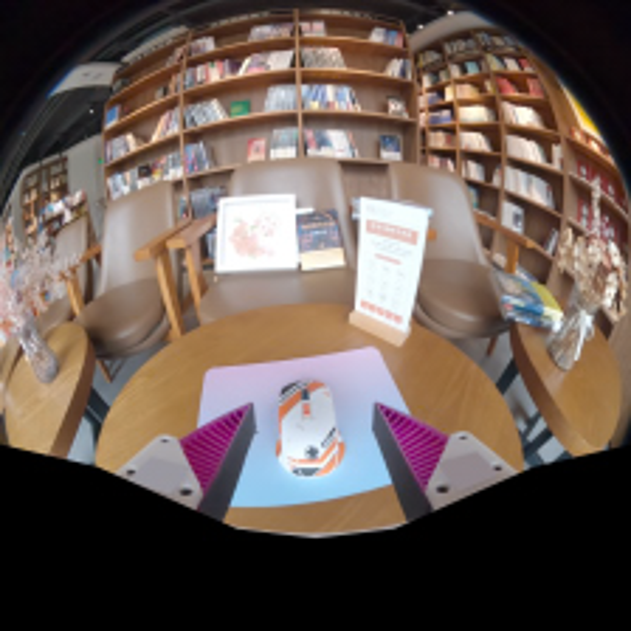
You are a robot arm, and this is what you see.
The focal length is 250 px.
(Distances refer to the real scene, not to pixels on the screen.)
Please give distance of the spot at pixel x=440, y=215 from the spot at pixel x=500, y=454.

Approximately 951mm.

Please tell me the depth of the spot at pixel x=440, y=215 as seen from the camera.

Around 882mm.

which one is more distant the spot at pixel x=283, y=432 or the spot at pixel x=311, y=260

The spot at pixel x=311, y=260, by depth.

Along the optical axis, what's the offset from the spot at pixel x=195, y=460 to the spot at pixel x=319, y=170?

About 783mm further away.

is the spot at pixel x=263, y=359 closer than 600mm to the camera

yes

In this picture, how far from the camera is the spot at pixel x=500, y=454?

The camera is 200mm from the spot at pixel x=500, y=454.

